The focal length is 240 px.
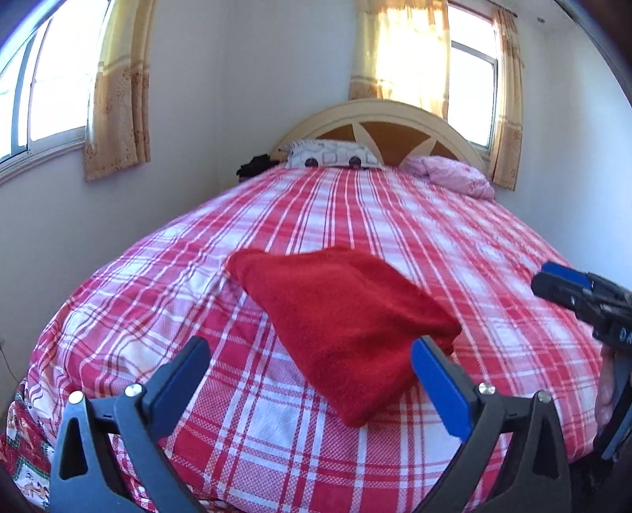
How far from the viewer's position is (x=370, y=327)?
228 millimetres

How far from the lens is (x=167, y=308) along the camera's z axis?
293 mm

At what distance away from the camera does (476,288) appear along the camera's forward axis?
1.285ft

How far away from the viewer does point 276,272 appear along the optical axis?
0.30 m

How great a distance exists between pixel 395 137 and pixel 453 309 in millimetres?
1672

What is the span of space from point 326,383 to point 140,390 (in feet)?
0.52

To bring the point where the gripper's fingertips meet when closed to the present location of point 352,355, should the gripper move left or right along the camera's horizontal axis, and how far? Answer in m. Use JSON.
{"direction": "right", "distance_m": 0.038}

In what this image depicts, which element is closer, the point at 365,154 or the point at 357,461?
the point at 357,461

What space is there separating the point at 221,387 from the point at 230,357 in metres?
0.04

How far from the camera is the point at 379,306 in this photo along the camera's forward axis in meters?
0.25

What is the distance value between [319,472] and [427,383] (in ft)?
0.47

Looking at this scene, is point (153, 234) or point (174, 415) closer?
point (174, 415)

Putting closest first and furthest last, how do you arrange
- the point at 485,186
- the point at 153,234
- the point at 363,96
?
the point at 153,234, the point at 485,186, the point at 363,96

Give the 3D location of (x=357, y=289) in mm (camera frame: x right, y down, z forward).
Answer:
(56, 24, 277)

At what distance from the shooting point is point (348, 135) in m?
1.63

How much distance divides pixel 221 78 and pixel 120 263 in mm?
2026

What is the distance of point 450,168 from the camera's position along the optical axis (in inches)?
48.89

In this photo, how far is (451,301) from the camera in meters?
0.36

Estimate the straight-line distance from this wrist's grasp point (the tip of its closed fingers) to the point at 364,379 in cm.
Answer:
9.0

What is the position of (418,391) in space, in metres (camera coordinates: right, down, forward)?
(0.118, 0.131, 0.217)

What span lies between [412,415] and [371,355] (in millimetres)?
83

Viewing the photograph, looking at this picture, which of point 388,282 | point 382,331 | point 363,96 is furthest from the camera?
point 363,96

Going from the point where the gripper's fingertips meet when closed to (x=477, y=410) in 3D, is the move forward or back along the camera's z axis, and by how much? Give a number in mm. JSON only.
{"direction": "back", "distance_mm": 75}

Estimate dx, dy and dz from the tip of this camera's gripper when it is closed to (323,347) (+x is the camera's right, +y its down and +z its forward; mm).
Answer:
(13, 34, 74)

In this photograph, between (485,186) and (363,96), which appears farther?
(363,96)

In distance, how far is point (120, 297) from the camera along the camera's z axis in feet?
0.97

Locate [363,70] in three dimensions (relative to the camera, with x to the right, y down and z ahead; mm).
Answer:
(410, -1503, 1338)
